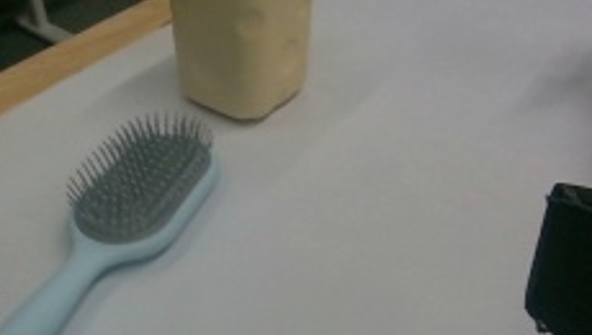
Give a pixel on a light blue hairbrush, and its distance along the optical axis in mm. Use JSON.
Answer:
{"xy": [114, 225], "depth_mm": 306}

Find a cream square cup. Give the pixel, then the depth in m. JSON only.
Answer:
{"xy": [240, 27], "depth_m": 0.372}

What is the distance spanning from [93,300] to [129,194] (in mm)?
64

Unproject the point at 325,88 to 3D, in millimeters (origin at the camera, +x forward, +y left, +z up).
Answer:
(470, -22, 64)

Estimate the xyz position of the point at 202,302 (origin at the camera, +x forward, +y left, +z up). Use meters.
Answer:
(0.299, 0.051, -0.074)

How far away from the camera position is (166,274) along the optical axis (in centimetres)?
31.2

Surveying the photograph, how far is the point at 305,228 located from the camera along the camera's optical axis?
348 mm

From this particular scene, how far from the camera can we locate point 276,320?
29.4cm

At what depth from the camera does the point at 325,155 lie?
402mm

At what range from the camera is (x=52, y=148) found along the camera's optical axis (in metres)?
0.39

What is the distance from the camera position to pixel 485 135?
0.43m

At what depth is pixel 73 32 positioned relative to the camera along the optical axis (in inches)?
72.14

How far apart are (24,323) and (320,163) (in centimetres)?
21.9

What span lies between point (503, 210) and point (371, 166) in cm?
8.4

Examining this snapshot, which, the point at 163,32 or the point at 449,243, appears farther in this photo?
the point at 163,32

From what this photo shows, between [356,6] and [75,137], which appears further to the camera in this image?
[356,6]

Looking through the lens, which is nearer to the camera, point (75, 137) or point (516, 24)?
point (75, 137)

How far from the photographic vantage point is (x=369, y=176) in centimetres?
38.8

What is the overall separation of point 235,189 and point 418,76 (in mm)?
203
